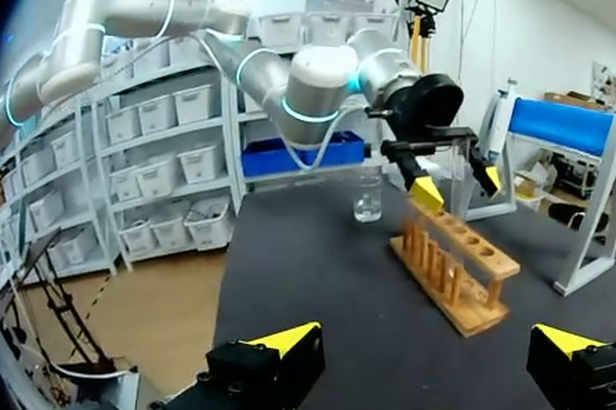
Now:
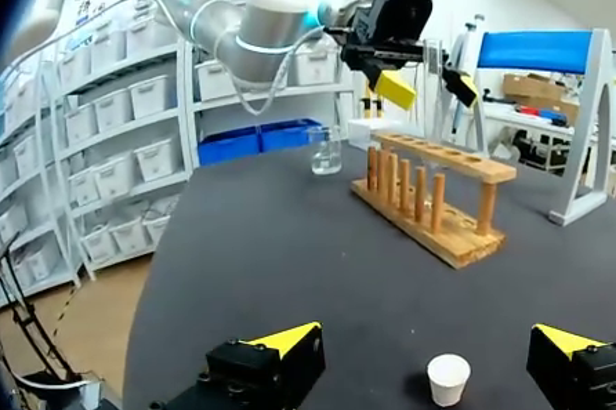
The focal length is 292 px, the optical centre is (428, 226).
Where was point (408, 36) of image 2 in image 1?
[441, 124]
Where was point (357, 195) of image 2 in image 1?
[393, 252]
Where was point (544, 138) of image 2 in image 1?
[581, 162]
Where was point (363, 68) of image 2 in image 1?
[400, 164]
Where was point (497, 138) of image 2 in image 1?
[535, 157]
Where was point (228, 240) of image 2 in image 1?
[285, 291]
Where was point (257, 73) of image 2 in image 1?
[303, 138]
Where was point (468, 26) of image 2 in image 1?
[501, 93]
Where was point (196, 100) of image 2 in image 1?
[241, 110]
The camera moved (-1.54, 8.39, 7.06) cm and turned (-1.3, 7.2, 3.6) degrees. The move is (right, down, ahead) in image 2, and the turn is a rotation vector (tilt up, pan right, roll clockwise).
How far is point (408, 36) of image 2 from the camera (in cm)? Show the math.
In image 1: (441, 124)
Lens distortion: too large to triangulate
Depth ~ 29.9 cm
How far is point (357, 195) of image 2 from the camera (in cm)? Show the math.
In image 1: (393, 252)
Lens distortion: small
Corrected for the turn = (393, 252) rotated by (1.3, -7.2, -3.6) degrees = (357, 249)
Parallax in y = 249 - 195 = 54 px
Pixels from centre = 249 - 226 = 23 px
Depth = (focal length * move down - pixels from centre * move ahead) / parallax = (292 * 8.39 - 23 * 7.06) / 54 = (2449.88 - 162.38) / 54 = 2287.5 / 54 = 42.4 cm
